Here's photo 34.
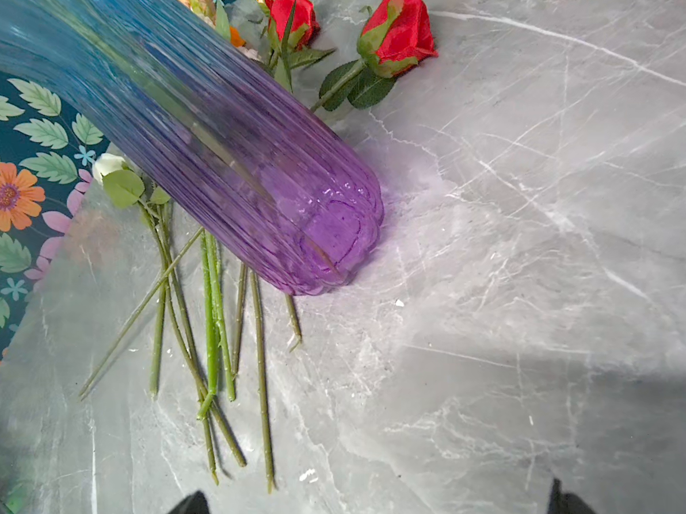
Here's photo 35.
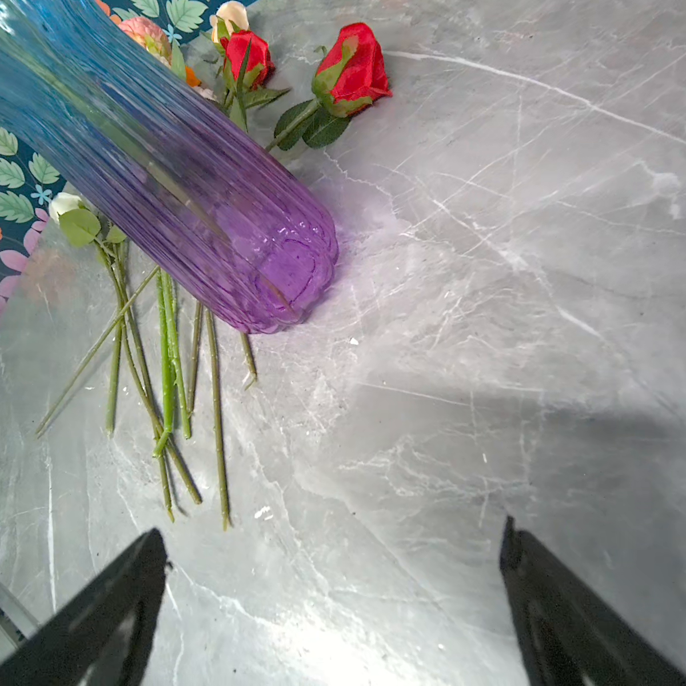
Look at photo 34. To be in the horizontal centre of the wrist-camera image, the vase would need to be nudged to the right.
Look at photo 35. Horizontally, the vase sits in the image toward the left.
